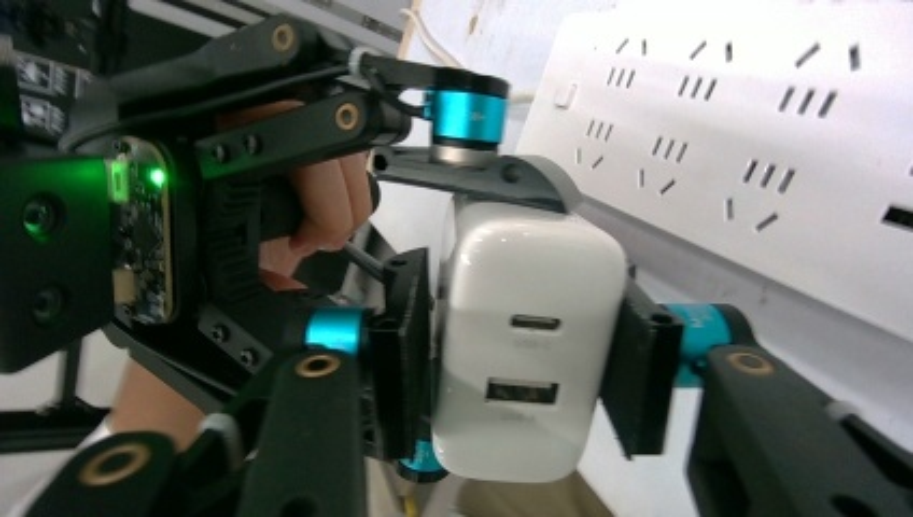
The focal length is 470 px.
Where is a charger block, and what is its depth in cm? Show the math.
Pixel: (526, 332)
Edges: (440, 332), (606, 363)
Size in pixels = sqrt((606 - 440)^2 + (363 - 332)^2) = 169 px
Real size ≈ 2.4 cm
Depth = focal length * real size / size in pixels = 470 * 2.4 / 169 = 6.7 cm
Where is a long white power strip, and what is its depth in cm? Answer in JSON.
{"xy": [752, 138], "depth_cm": 16.2}
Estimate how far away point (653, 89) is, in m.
0.201
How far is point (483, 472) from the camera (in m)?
0.079
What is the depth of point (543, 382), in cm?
6.4
